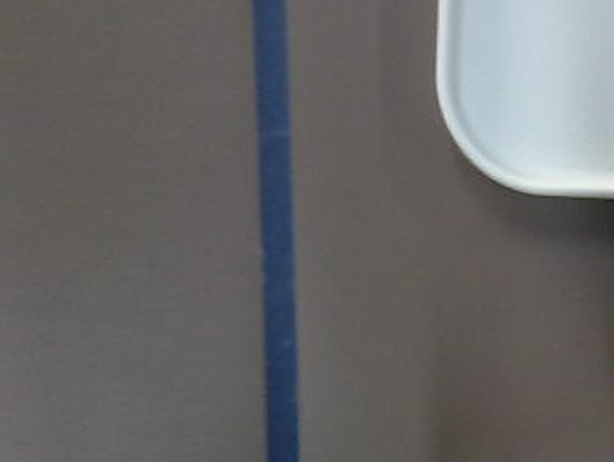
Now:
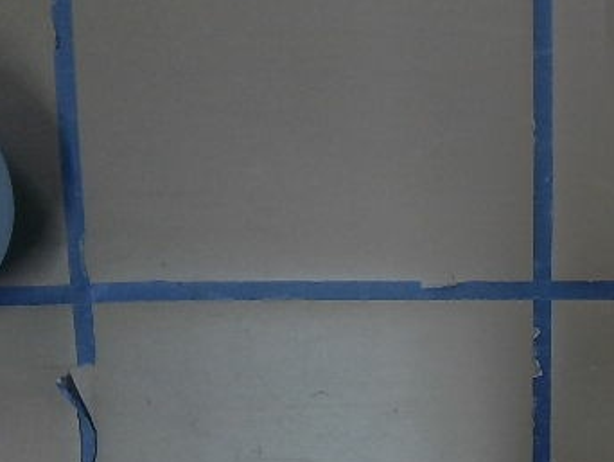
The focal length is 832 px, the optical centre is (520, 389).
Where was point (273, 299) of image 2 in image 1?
out of view
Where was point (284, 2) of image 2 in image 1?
out of view
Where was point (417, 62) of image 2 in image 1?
[40, 145]
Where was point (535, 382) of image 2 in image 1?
out of view
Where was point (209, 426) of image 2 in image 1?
out of view
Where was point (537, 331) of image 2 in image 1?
out of view
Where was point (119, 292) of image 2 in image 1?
out of view
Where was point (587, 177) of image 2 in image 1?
[355, 337]
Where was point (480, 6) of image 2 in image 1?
[153, 51]
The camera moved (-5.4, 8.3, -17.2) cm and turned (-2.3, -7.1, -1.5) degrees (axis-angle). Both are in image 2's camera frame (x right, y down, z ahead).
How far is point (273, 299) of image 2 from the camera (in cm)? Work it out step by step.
Match in image 1: out of view, so can't triangulate
Estimated depth ≈ 43.6 cm
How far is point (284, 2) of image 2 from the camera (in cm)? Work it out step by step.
Match in image 1: out of view, so can't triangulate
Estimated depth ≈ 41.8 cm
